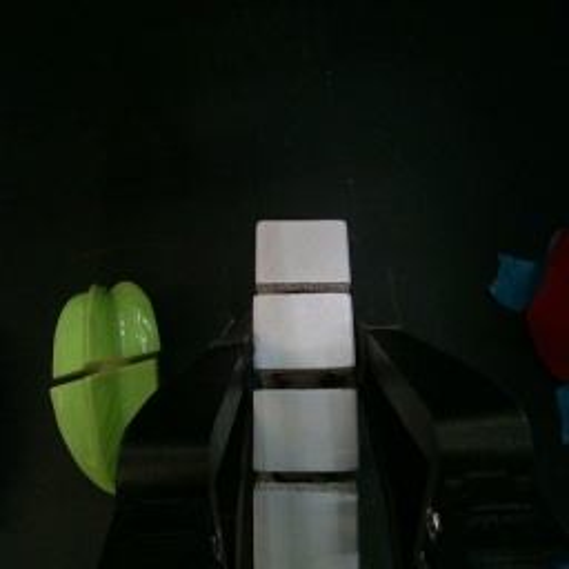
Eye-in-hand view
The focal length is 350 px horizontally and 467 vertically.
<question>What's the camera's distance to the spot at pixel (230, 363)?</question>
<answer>Looks like 10.0 centimetres.</answer>
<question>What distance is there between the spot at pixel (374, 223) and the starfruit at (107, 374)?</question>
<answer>That's roughly 14.5 centimetres.</answer>
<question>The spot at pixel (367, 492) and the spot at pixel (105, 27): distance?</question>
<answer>About 27.6 centimetres, straight-line.</answer>
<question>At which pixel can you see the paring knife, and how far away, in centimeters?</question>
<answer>I don't see any paring knife in this image.</answer>
